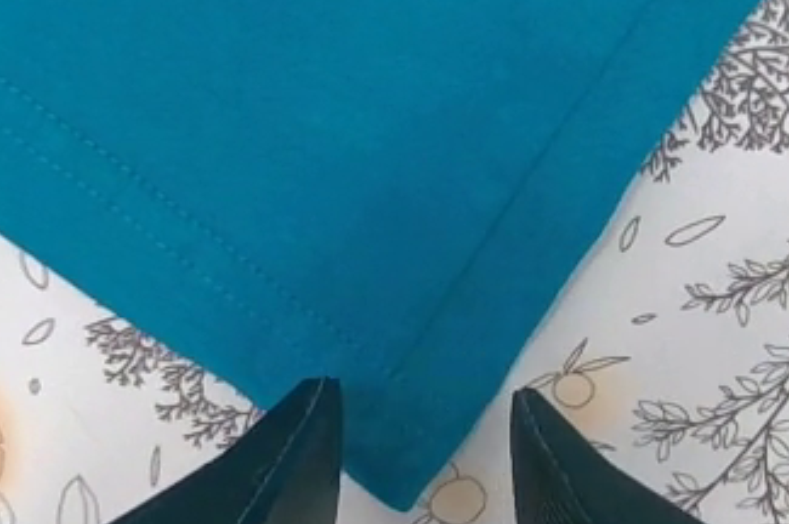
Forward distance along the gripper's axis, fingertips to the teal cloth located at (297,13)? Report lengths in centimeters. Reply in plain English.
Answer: Ignoring sideways offset, the teal cloth located at (297,13) is ahead of the fingertips along the gripper's axis by 3.8 cm.
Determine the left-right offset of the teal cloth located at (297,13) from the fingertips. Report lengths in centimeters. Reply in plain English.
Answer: Measured sideways from the fingers, the position of the teal cloth located at (297,13) is 1.8 cm left.
